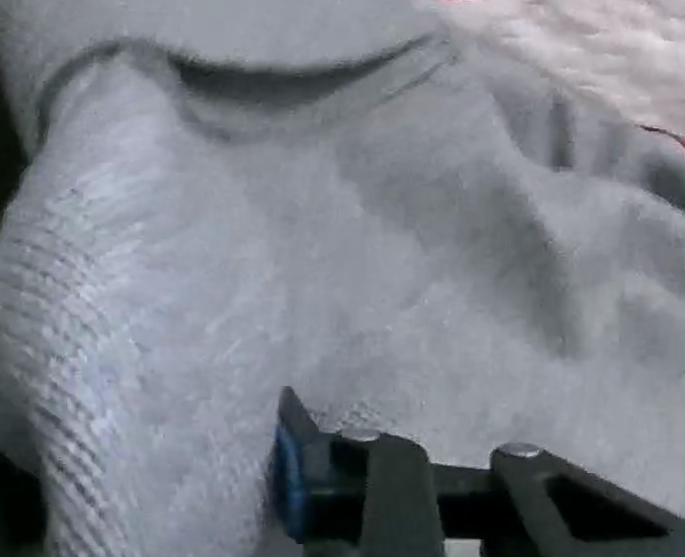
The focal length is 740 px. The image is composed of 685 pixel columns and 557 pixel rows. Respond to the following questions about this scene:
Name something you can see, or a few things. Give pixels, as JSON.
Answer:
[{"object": "light grey knit garment", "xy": [275, 211]}]

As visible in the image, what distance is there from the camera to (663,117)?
51.7cm

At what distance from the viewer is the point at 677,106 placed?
510mm

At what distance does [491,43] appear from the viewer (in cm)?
52.5

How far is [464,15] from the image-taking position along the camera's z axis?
1.706 ft

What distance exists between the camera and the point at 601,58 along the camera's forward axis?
20.03 inches

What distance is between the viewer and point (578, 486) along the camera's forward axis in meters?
0.096

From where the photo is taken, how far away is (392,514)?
3.36 inches
